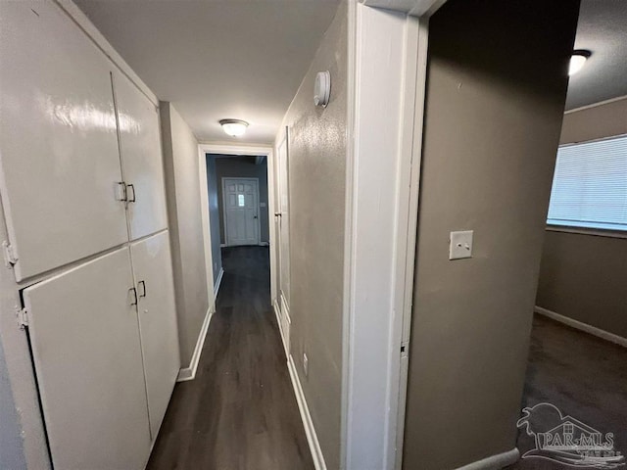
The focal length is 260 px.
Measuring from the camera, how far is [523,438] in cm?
153

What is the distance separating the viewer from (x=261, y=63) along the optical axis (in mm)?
1280

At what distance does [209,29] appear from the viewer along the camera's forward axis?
1.02 metres

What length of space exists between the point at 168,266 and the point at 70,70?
4.14 feet

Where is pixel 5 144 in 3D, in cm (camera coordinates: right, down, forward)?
(-74, -22, 62)

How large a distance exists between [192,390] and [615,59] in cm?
373

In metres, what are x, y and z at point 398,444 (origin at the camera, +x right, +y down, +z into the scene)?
(0.34, 0.85, 1.04)

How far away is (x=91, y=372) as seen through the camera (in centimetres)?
90

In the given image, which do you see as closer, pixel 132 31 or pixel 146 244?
pixel 132 31

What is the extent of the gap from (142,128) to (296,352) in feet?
5.88

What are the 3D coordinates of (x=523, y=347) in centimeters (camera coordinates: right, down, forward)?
(105, 56, 127)

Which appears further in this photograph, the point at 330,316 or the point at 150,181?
the point at 150,181

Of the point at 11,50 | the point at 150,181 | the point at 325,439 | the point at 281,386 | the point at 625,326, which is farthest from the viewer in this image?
the point at 625,326

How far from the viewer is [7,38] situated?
63 centimetres

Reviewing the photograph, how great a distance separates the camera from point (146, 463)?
1.34 meters

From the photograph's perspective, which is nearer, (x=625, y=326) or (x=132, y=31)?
(x=132, y=31)

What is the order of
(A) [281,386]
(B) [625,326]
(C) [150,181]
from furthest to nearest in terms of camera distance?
(B) [625,326] → (A) [281,386] → (C) [150,181]

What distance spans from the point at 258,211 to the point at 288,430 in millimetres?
6489

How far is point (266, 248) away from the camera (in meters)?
7.34

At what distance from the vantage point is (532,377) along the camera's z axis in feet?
6.70

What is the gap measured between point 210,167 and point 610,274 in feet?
17.7

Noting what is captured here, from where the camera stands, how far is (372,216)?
84cm

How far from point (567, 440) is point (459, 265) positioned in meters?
1.48
